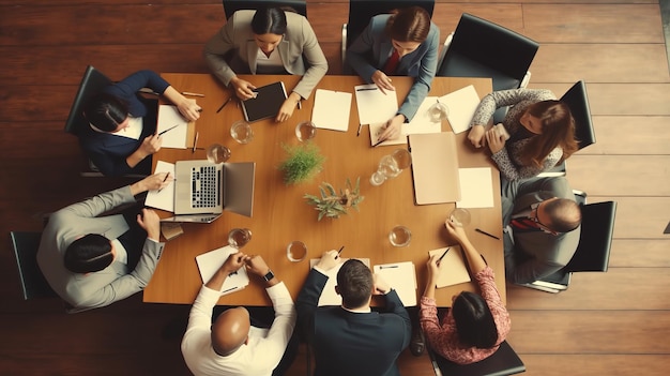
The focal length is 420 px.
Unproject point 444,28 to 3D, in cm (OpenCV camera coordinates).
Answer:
(84, -123, 319)

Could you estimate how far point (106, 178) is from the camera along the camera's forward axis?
9.52 ft

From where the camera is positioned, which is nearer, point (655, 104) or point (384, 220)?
point (384, 220)

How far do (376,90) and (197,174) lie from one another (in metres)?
1.03

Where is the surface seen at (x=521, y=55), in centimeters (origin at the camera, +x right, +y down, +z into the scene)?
(108, -77, 240)

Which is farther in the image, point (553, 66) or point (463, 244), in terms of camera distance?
point (553, 66)

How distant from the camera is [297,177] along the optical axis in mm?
2021

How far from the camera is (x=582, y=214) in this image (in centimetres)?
216

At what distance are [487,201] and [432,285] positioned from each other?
20.0 inches

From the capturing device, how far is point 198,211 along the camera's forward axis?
2057 millimetres

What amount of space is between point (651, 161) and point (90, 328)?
13.2 ft

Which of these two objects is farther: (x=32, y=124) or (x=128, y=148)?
(x=32, y=124)

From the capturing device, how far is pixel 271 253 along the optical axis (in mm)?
2021

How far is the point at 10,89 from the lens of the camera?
3072 millimetres

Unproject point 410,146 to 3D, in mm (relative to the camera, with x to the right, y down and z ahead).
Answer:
(388, -215, 2137)

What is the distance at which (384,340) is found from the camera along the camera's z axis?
178cm

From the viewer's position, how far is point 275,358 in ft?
6.32

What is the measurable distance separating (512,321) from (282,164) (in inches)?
74.3

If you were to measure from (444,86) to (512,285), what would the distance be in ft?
4.85

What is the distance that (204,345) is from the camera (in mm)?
1847

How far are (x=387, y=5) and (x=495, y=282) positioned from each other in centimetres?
157
